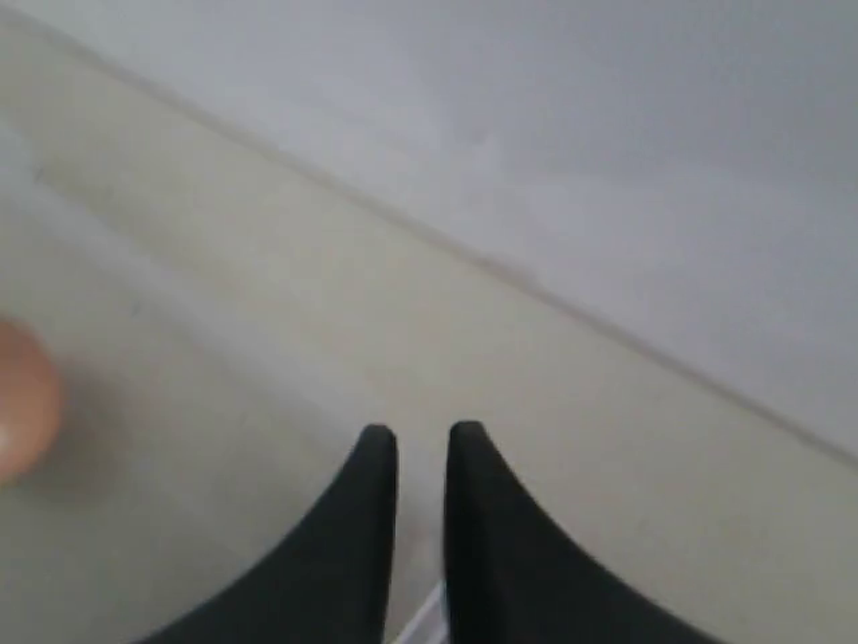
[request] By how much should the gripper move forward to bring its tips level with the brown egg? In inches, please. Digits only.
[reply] 2.0
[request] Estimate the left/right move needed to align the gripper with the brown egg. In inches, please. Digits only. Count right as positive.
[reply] -3.9
